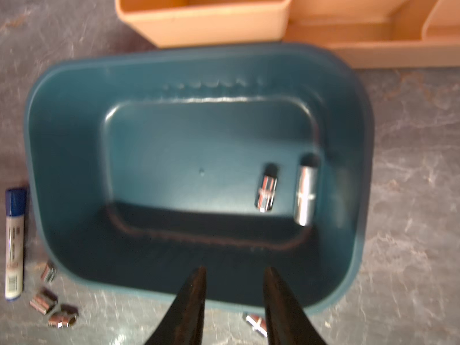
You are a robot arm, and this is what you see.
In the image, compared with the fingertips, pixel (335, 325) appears lower.
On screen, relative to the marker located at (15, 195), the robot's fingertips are lower.
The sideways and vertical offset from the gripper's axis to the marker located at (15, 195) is 10.3 inches left and 1.7 inches down.
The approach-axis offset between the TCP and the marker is 5.1 inches.
